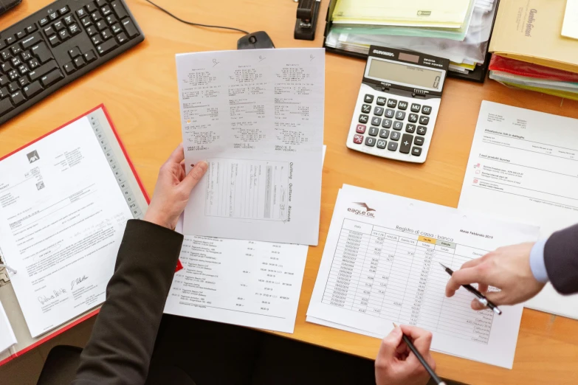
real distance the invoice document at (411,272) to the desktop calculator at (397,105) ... 0.254m
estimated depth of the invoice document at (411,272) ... 0.971m
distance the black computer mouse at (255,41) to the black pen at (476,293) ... 0.514m
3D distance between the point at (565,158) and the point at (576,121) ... 0.062m
